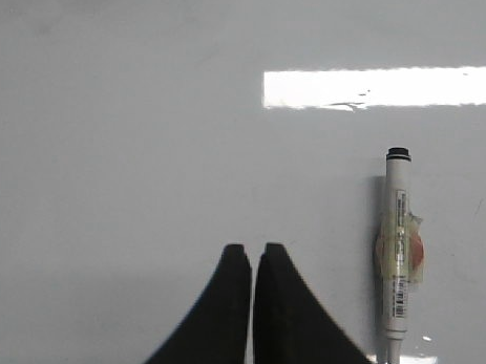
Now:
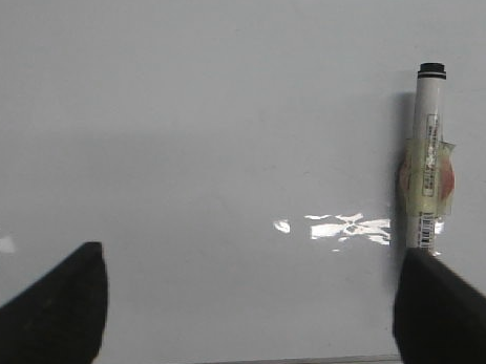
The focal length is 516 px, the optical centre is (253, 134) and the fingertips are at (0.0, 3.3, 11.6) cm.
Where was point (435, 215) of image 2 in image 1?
[407, 279]
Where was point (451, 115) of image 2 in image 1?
[419, 196]
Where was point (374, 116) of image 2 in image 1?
[352, 195]
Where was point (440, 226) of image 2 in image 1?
[414, 294]
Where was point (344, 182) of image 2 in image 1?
[327, 251]
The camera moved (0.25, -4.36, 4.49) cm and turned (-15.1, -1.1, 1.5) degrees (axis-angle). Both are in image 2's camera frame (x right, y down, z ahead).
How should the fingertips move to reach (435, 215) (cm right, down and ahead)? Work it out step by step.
In image 1: (407, 279)
Lens distortion: small
Corrected for the turn = (407, 279) rotated by (15.1, 1.1, -1.5) degrees = (414, 136)
Disparity in y = 136 - 215 = -79 px
Pixels from centre = 136 - 134 = 2 px
Depth = (focal length · move down - pixels from centre · move ahead) / disparity = (516 · (-4.36) - 2 · 4.49) / (-79) = (-2249.76 - 8.98) / (-79) = -2258.74 / (-79) = 28.6 cm
Right of the camera = (x - centre x) · depth / focal length = (435 - 253) · 28.6 / 516 = 10.1 cm
Down from the camera = (y - centre y) · depth / focal length = (215 - 134) · 28.6 / 516 = 4.5 cm
Offset = (right, down, depth) - fingertips = (10.1, 4.5, 28.6) - (0.0, 3.3, 11.6) = (10.1, 1.2, 17.0) cm
Between the fingers? no
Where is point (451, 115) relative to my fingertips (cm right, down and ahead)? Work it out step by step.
In image 1: (419, 196)
Lens distortion: small
Corrected for the turn = (419, 196) rotated by (15.1, 1.1, -1.5) degrees = (431, 55)
Disparity in y = 55 - 115 = -60 px
Pixels from centre = 55 - 134 = -79 px
Depth = (focal length · move down - pixels from centre · move ahead) / disparity = (516 · (-4.36) - (-79) · 4.49) / (-60) = (-2249.76 - (-354.71)) / (-60) = -1895.05 / (-60) = 31.6 cm
Right of the camera = (x - centre x) · depth / focal length = (451 - 253) · 31.6 / 516 = 12.1 cm
Down from the camera = (y - centre y) · depth / focal length = (115 - 134) · 31.6 / 516 = -1.2 cm
Offset = (right, down, depth) - fingertips = (12.1, -1.2, 31.6) - (0.0, 3.3, 11.6) = (12.1, -4.5, 20.0) cm
Between the fingers? no
